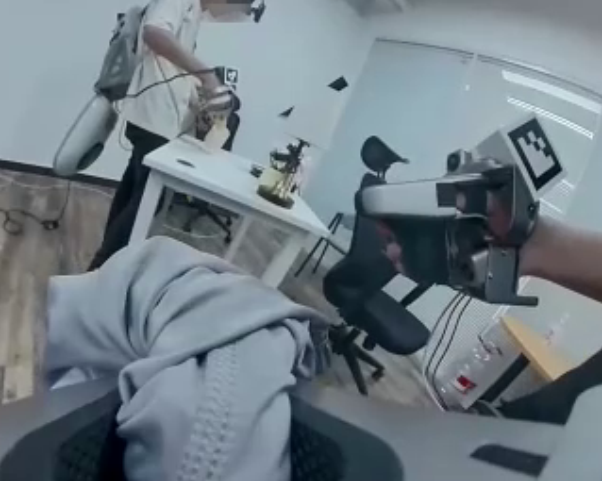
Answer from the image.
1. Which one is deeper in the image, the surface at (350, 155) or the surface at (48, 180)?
The surface at (350, 155).
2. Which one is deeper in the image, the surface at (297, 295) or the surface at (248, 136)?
The surface at (248, 136).
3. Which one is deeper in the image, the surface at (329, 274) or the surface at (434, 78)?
The surface at (434, 78).
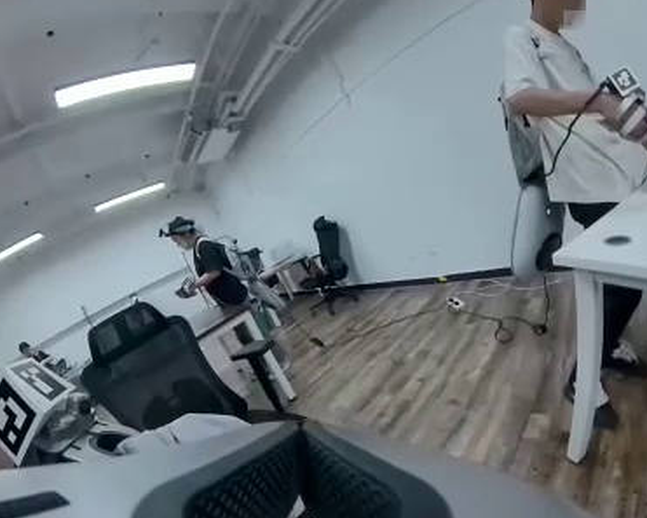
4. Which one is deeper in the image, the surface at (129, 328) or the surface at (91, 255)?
The surface at (91, 255).
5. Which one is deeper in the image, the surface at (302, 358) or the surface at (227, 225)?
The surface at (227, 225).
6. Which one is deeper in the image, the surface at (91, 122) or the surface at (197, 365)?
The surface at (91, 122).
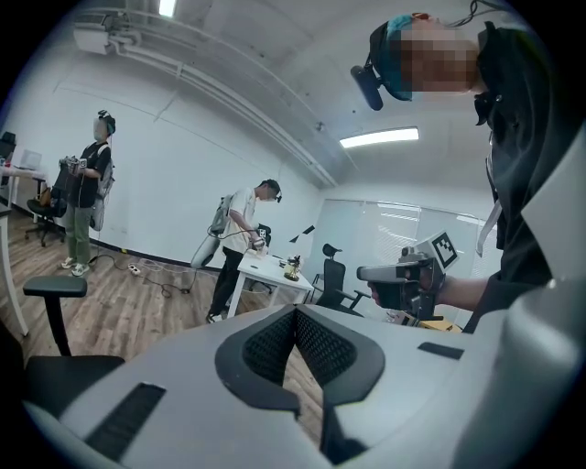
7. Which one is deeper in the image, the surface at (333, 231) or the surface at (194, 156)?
The surface at (333, 231).
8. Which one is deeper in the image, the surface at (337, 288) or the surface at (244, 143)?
The surface at (244, 143).
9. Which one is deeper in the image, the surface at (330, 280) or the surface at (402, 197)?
The surface at (402, 197).
